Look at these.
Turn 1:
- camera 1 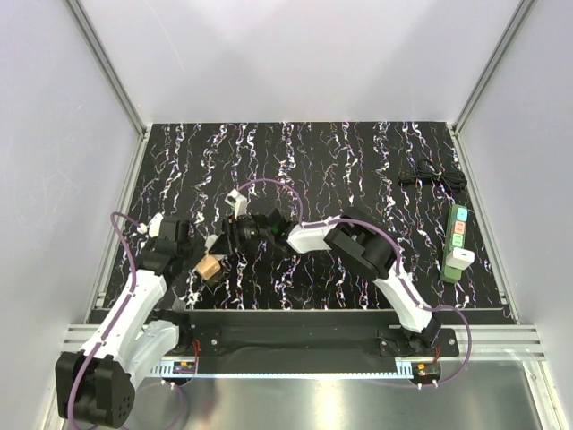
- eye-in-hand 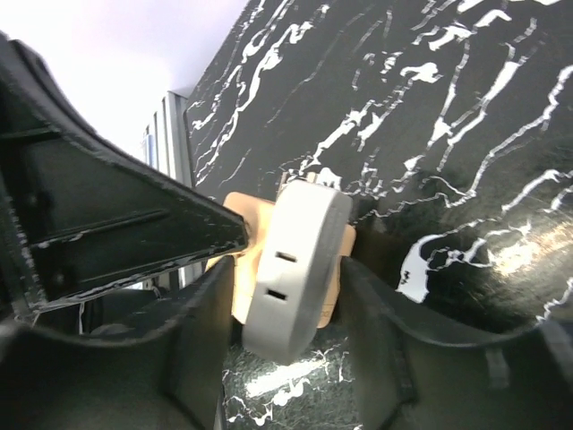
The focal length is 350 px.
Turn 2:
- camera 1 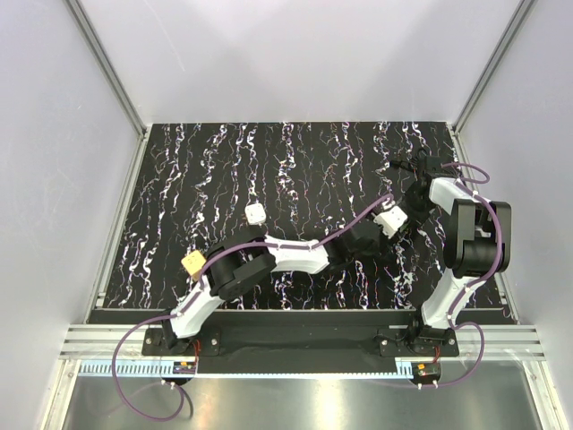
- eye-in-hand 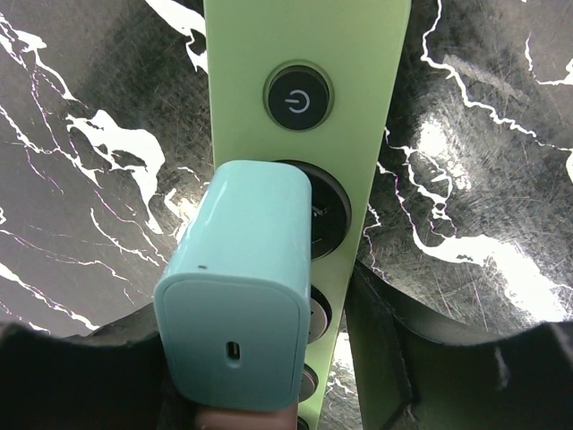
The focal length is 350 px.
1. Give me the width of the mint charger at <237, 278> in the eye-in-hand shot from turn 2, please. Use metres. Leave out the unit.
0.028
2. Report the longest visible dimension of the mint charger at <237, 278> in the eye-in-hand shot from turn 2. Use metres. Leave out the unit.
0.060
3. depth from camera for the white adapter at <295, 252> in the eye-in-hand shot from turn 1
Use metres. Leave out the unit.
0.116
